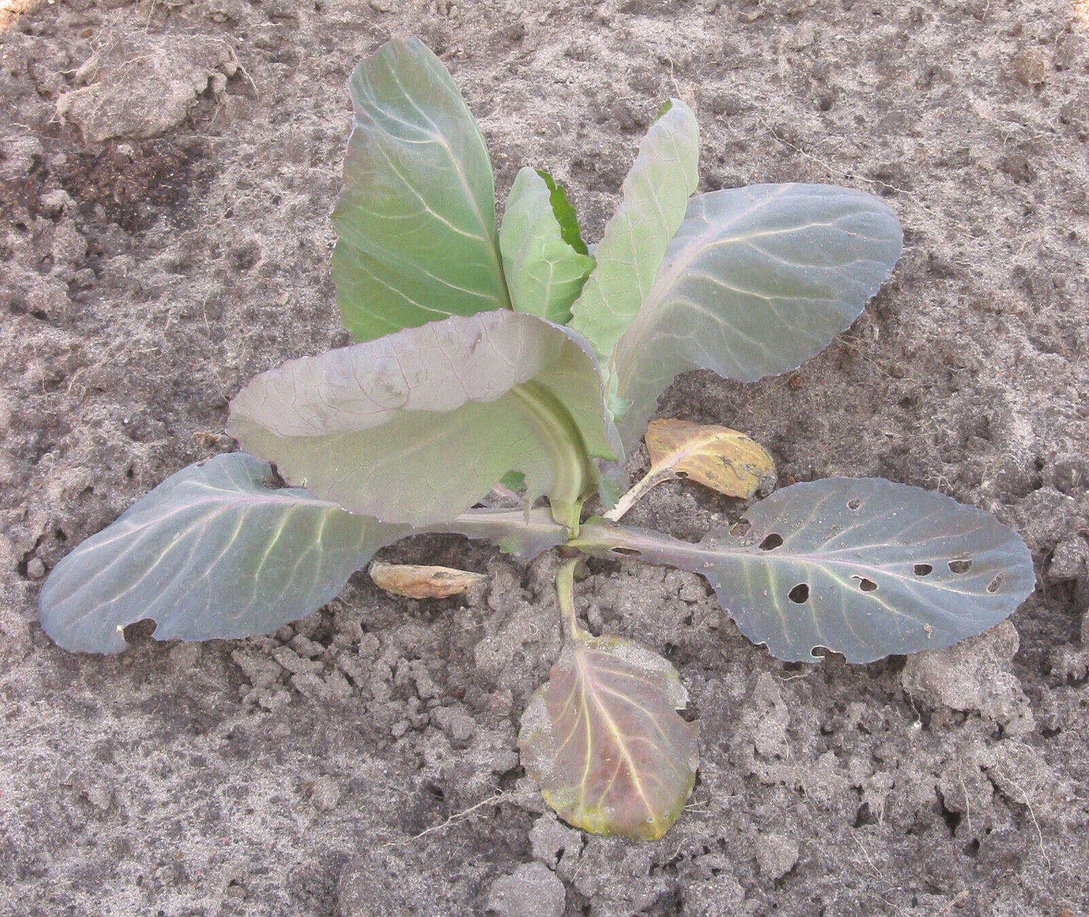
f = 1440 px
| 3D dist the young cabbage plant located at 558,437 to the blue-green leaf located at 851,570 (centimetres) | 9.9 |
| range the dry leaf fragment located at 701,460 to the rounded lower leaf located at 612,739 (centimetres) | 11.0 |
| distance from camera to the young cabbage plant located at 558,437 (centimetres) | 42.2 |
